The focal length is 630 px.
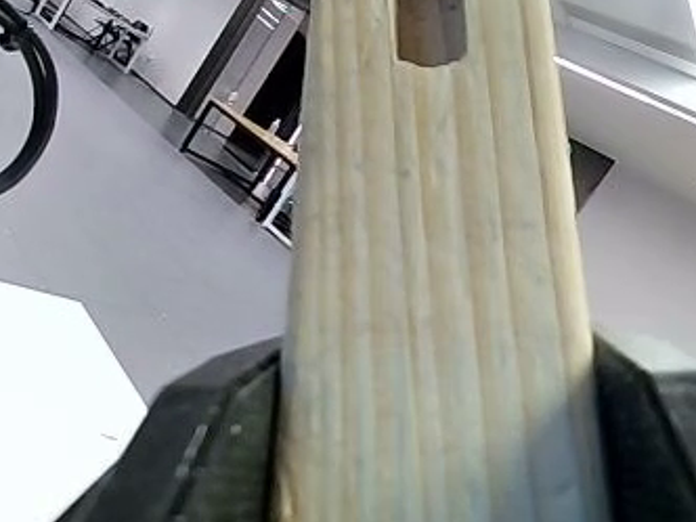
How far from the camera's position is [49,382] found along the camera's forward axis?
69.1cm

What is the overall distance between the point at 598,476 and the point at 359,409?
3.0 cm

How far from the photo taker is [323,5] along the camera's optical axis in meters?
0.107

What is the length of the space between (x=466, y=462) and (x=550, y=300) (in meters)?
0.023

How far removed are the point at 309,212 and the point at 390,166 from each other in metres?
0.013

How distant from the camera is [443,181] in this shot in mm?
91

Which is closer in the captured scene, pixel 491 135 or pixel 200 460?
pixel 200 460

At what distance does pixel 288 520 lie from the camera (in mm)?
76

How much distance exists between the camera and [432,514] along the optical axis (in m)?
0.072

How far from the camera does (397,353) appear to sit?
0.268 ft

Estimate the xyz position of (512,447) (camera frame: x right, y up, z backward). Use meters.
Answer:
(0.020, -0.022, -0.074)

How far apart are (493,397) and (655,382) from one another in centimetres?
2.0

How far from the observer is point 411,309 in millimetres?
84

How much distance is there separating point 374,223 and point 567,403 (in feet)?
0.118

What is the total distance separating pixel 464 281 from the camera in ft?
0.275

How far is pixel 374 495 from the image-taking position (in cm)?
7.5

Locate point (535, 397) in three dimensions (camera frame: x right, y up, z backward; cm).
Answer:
(2.3, -1.7, -7.5)

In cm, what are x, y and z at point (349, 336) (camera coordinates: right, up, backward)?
(0.0, -1.0, -8.4)

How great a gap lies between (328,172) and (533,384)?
0.042 meters
